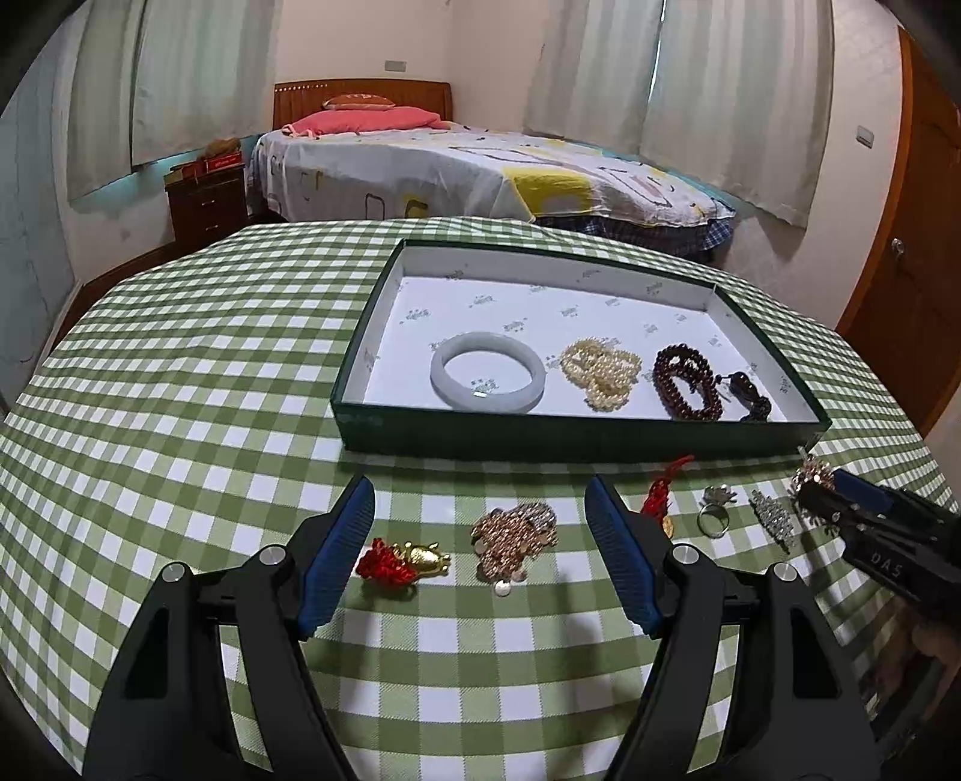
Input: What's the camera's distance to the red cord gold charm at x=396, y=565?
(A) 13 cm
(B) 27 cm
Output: (A) 13 cm
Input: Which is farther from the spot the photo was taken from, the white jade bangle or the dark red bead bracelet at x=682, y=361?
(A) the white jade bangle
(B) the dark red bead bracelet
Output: (B) the dark red bead bracelet
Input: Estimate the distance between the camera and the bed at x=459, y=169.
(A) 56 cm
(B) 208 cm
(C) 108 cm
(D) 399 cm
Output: (A) 56 cm
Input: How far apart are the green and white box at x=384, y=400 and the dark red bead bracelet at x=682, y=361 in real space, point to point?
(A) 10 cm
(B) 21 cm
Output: (B) 21 cm
